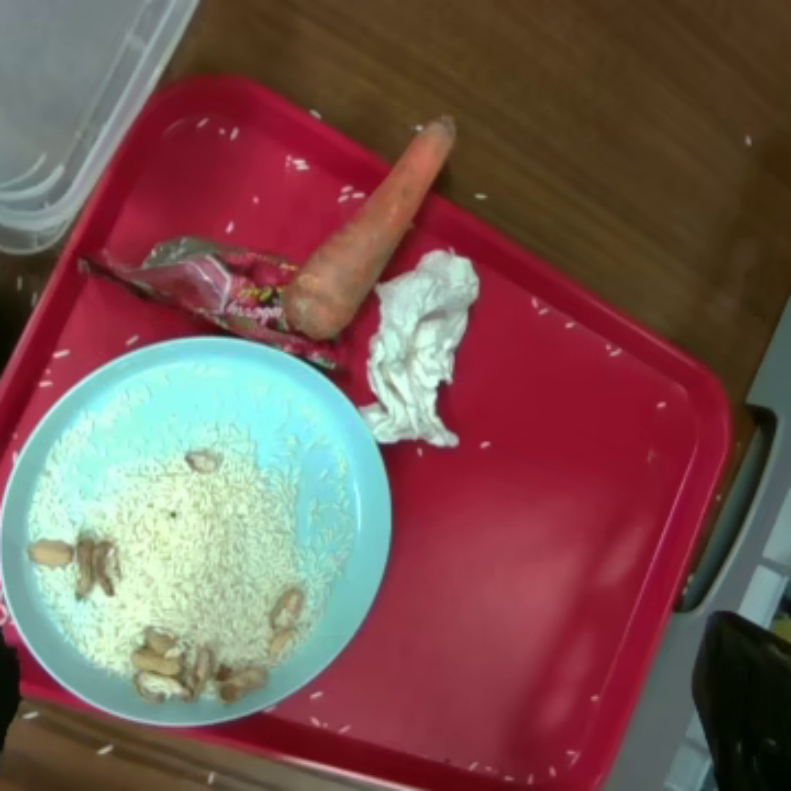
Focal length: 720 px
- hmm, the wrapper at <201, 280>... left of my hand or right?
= left
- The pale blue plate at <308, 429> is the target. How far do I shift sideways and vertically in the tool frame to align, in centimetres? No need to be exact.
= left by 2, down by 10
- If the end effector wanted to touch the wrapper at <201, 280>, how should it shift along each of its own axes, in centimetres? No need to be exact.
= left by 7, down by 3, forward by 26
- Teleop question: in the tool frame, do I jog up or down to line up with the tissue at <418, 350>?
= down
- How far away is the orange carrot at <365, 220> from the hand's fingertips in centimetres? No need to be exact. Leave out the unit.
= 28
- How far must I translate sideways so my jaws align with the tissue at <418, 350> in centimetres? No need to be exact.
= right by 3
